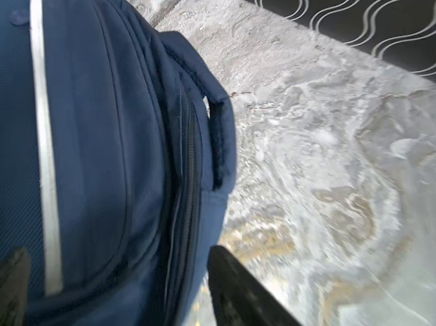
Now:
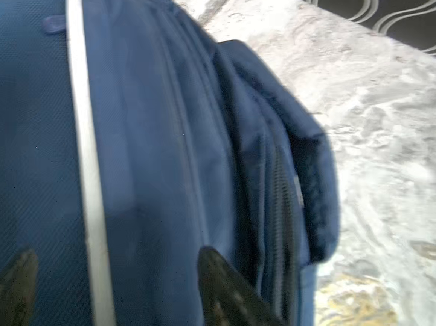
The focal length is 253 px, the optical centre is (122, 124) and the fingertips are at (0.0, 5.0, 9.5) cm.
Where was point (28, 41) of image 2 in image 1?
out of view
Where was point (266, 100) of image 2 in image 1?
[189, 74]
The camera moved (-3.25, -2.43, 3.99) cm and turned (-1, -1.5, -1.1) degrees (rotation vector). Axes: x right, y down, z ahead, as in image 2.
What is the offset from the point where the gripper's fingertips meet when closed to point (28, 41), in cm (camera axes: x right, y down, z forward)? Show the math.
Match in image 1: out of view, so can't triangulate
Depth by eye ≈ 17.3 cm
Right of the camera ≈ -6.4 cm
Down from the camera ≈ -5.3 cm
Offset = (right, down, depth) − fingertips = (-6.4, -5.3, 17.3) − (0.0, 5.0, 9.5) = (-6.4, -10.3, 7.8) cm
Between the fingers? no
